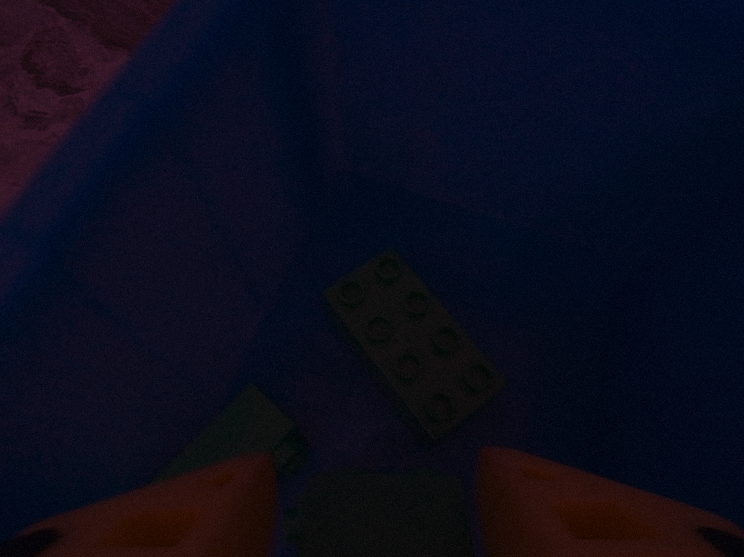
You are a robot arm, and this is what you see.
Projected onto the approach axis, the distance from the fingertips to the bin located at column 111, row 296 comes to 27 millimetres.
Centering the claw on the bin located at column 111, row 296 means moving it 56 millimetres left and 24 millimetres up.
